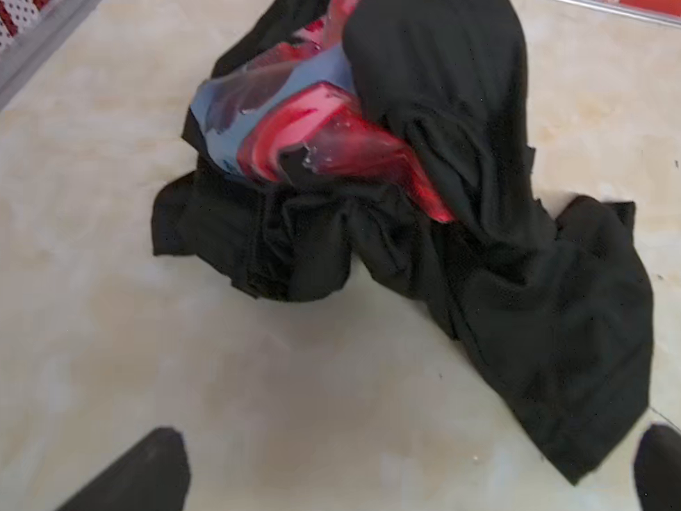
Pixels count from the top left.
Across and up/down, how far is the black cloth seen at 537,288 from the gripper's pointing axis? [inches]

The gripper should go 2.6 inches right and 2.2 inches down.

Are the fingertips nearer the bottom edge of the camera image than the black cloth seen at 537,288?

Yes.

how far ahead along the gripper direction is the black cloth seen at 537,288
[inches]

Approximately 4.8 inches.

